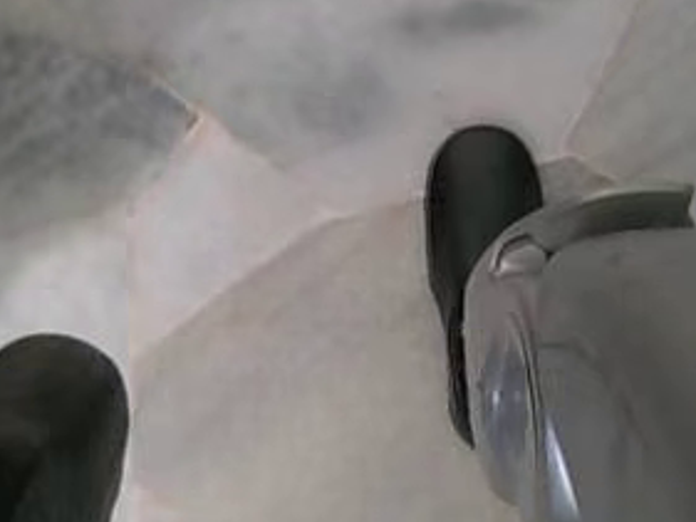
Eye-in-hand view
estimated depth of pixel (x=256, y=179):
63.0 centimeters
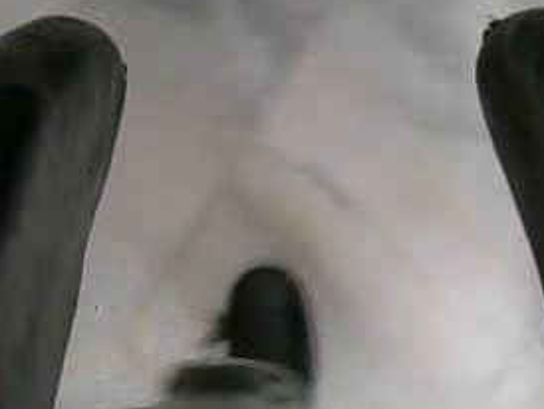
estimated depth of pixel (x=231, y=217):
64.5 centimeters
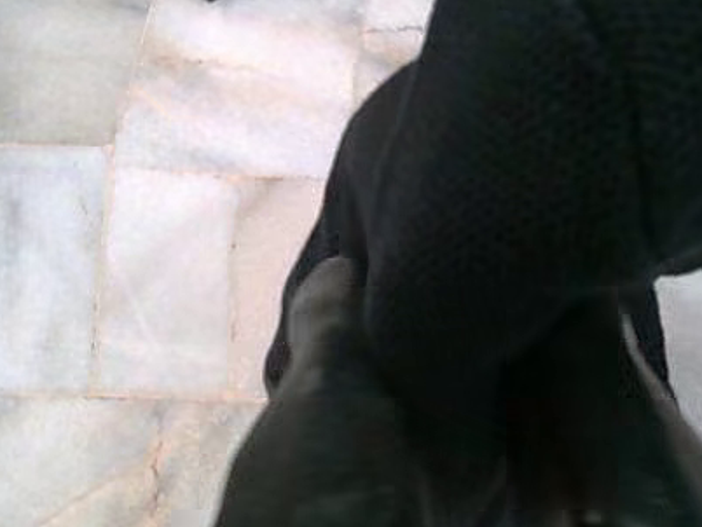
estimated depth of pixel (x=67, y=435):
72.5 centimeters
